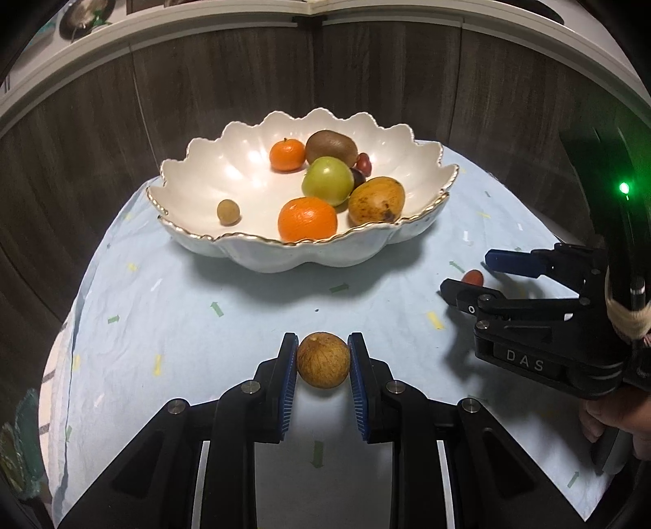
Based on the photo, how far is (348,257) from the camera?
0.142 meters

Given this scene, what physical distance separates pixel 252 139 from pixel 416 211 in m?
0.231

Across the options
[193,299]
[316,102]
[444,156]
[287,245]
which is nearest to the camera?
[287,245]

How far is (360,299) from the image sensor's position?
0.563 feet

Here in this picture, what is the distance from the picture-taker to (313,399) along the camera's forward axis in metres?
0.126

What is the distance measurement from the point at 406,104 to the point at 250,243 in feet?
1.651

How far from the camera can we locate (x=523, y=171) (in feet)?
1.052

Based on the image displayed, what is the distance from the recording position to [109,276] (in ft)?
0.606

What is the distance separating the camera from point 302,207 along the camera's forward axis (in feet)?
0.570

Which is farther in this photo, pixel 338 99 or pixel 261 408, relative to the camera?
pixel 338 99

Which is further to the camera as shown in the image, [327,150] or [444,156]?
[444,156]

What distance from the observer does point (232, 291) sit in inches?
7.02

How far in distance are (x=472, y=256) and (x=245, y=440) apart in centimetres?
22.0

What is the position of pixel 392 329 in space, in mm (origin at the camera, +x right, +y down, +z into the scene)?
(46, 34, 155)

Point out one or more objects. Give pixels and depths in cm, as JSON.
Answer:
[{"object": "round brown fruit", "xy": [324, 360], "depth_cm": 9.9}, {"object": "blue cloth", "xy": [183, 326], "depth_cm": 15.7}, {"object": "bowl", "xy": [244, 248], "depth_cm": 11.9}]

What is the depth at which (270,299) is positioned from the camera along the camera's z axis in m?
0.174

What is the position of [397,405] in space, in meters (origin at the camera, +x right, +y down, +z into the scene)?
(0.024, 0.040, 0.068)

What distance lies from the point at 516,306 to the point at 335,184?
0.167 meters
